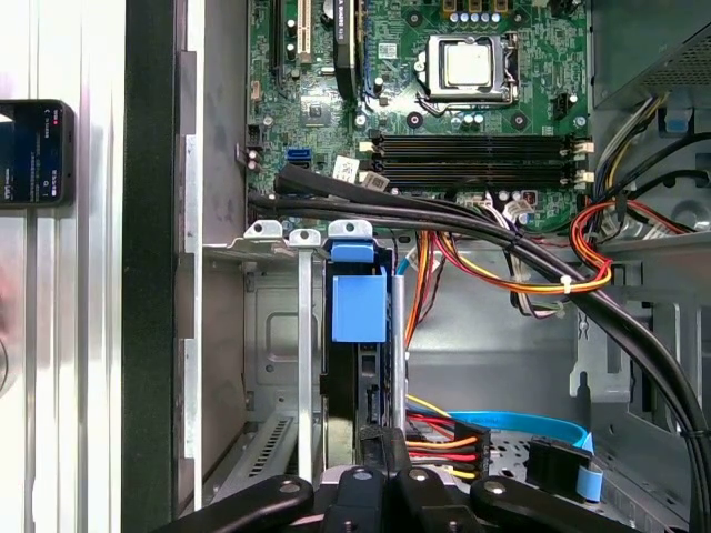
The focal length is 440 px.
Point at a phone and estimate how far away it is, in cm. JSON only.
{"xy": [36, 127], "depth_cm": 32.2}
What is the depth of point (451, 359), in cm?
32.9
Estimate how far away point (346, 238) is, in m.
0.174
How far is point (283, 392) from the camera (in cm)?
32.6
